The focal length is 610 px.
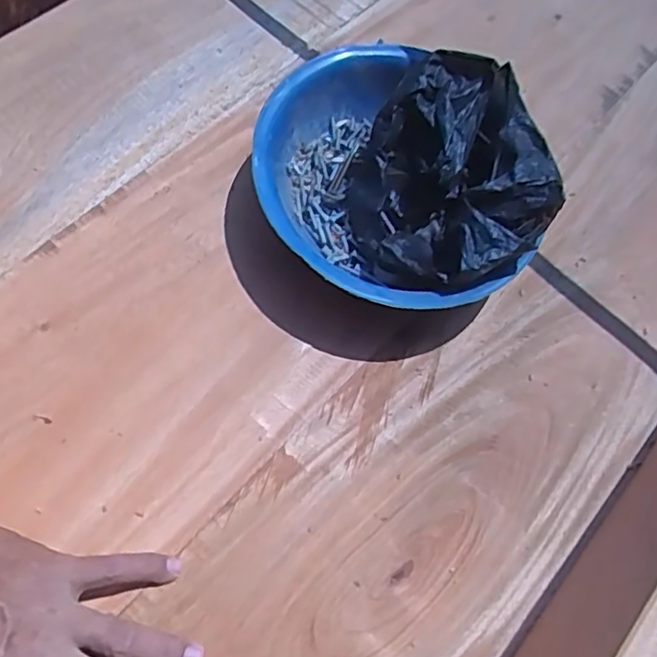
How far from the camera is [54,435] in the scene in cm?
40.5

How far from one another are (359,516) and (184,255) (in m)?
0.23

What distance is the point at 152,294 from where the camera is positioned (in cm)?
45.3

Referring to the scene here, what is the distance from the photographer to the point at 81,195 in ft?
1.57

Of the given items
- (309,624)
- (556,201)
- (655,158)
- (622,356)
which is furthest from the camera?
(655,158)

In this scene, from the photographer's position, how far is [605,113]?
1.961 feet

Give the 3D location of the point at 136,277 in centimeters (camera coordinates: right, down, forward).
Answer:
(-14.5, -3.8, 45.7)

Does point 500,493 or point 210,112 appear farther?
point 210,112

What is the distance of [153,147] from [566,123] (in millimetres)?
393

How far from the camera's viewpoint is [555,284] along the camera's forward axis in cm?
50.4

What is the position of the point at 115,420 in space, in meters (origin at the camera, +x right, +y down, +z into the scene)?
(-0.144, 0.063, 0.411)

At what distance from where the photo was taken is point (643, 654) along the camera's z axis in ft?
0.96

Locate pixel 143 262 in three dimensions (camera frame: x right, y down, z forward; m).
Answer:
(-0.141, -0.050, 0.463)

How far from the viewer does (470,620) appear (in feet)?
1.29

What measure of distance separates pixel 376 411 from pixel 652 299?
26.1cm

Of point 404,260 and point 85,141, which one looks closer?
point 404,260

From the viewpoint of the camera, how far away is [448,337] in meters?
0.47

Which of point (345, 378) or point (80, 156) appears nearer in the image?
point (345, 378)

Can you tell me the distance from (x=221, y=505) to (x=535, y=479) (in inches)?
8.74

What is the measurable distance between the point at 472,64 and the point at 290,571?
38.8 cm

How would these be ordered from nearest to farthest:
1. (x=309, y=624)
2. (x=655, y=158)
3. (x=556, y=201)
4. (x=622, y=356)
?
(x=309, y=624) → (x=556, y=201) → (x=622, y=356) → (x=655, y=158)

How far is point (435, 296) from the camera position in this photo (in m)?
0.42

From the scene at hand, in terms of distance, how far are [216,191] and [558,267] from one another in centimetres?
29.0
